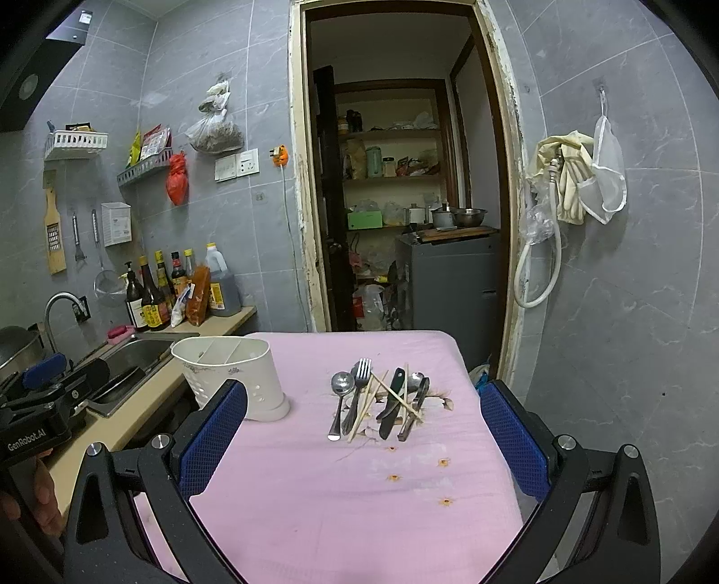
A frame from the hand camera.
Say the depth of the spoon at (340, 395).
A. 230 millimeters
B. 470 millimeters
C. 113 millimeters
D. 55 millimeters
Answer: B
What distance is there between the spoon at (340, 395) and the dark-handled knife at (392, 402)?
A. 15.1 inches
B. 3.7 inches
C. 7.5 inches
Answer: B
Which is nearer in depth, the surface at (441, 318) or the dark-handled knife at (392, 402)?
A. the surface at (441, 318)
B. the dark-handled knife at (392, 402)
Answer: B
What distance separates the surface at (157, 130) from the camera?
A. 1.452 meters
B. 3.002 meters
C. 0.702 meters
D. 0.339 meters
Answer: C
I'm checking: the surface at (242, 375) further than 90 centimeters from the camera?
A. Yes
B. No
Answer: B
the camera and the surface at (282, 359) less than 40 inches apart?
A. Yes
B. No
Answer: A
